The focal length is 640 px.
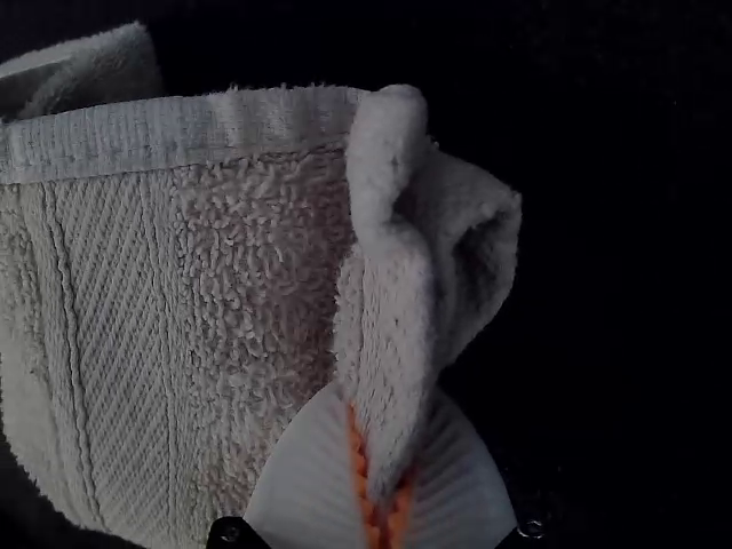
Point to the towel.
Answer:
(262, 275)

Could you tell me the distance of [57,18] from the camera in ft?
0.635
